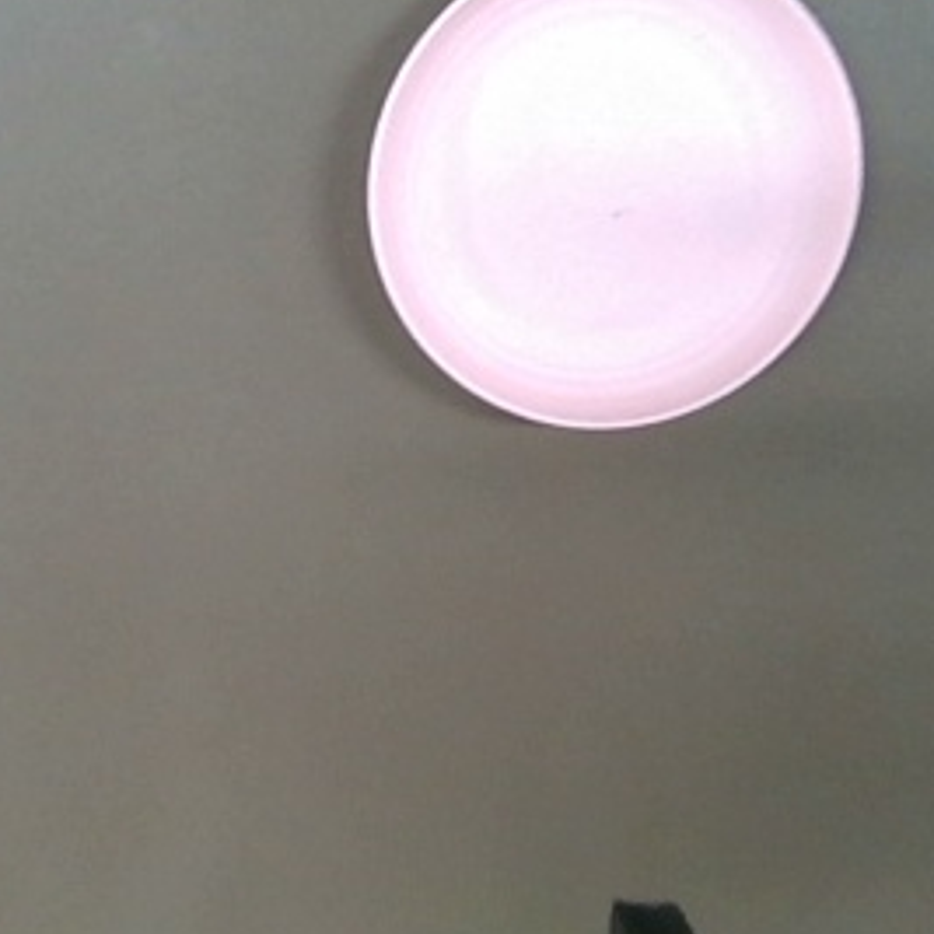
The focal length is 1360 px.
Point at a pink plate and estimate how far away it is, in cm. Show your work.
Location: (617, 152)
Opposite edges: (447, 10), (786, 349)
Size in the image = √((786 − 447)² + (349 − 10)²) = 479 px
Real size ≈ 20.0 cm
Depth = focal length × real size / size in the image = 1360 × 20.0 / 479 = 56.8 cm
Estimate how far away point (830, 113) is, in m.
0.548
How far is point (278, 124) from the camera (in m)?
0.565
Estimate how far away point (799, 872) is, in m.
0.671
